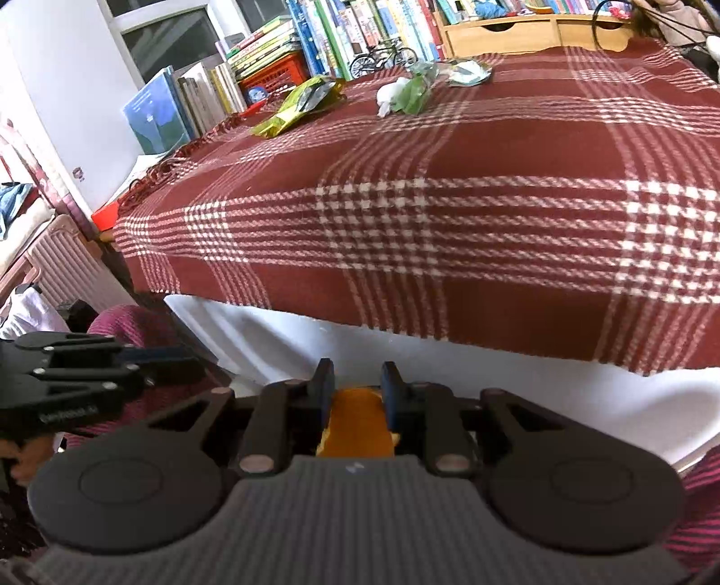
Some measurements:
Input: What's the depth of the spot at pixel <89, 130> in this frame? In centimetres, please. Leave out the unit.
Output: 60.4
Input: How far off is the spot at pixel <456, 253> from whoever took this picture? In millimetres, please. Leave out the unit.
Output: 206
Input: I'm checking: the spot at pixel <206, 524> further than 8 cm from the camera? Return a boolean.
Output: False
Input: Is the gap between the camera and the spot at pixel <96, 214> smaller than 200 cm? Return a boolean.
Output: True
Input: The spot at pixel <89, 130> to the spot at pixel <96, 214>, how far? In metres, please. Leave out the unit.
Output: 0.249
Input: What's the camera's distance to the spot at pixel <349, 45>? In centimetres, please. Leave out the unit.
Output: 68.2
